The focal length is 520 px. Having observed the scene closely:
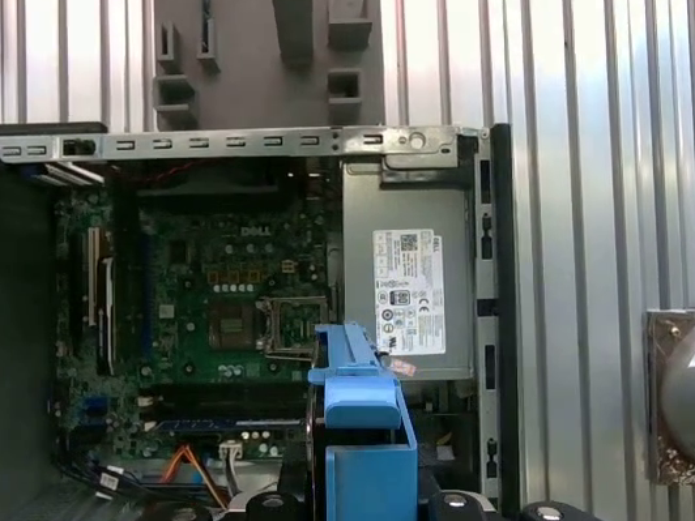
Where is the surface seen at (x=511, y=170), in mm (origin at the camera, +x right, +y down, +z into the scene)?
(98, -54, 316)

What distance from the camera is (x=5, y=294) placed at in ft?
1.175

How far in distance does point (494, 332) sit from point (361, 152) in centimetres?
13.4

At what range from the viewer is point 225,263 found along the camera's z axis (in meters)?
0.456

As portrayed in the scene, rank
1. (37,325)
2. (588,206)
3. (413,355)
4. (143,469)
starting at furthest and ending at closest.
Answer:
(588,206) → (143,469) → (37,325) → (413,355)

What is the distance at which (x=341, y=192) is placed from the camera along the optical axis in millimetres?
329

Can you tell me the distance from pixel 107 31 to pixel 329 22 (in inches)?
8.51

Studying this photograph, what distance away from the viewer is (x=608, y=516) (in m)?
0.486

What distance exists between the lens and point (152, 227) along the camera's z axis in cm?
45.4

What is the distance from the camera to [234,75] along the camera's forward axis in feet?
1.560

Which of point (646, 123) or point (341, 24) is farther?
point (646, 123)

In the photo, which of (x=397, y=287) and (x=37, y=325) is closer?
(x=397, y=287)

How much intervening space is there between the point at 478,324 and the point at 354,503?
213mm

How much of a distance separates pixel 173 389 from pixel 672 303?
0.465m

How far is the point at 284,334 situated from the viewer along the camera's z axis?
0.453 metres

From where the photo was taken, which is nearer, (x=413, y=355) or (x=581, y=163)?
(x=413, y=355)

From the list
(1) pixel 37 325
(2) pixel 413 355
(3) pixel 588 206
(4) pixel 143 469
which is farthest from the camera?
(3) pixel 588 206

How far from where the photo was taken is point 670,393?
0.471 meters

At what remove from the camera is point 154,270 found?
45.3 centimetres

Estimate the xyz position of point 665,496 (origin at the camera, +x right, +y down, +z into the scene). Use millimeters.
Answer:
(296, 220, 490)

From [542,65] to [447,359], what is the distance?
0.328 m

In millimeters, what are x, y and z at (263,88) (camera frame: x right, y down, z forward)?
(-78, -159, 477)

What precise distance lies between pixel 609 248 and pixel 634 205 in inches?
1.87
